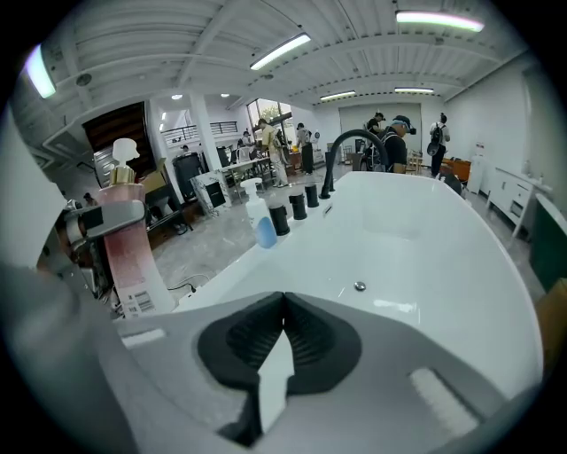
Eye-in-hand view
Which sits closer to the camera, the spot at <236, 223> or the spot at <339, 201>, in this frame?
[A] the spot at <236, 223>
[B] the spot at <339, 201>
[B]
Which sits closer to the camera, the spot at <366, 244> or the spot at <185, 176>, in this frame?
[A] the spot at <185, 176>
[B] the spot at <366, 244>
[B]
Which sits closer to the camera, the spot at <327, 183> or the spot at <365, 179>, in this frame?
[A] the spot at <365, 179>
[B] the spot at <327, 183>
[B]
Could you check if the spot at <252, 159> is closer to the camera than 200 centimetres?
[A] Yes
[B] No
[B]
